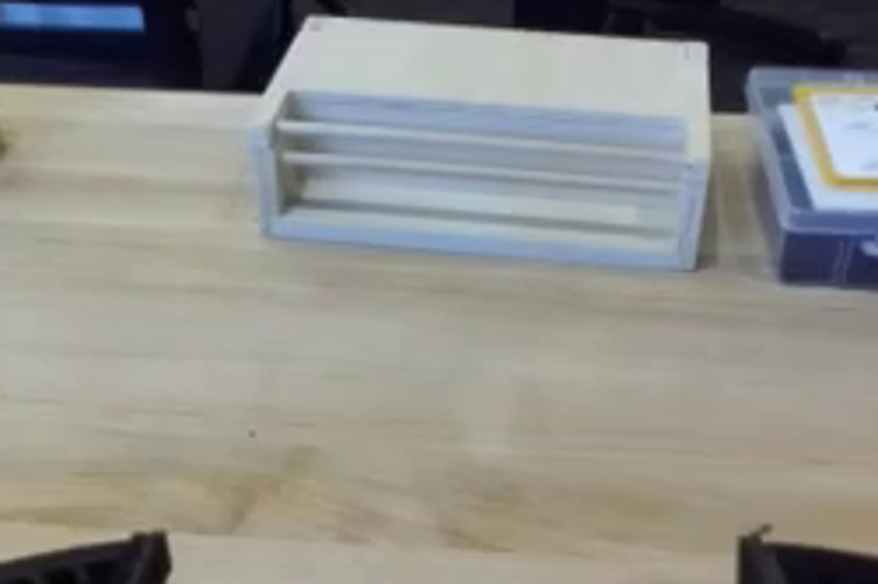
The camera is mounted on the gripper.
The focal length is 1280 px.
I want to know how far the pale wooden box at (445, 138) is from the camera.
Roughly 53.2 cm from the viewpoint.

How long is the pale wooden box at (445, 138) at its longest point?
It's about 18.1 cm long.

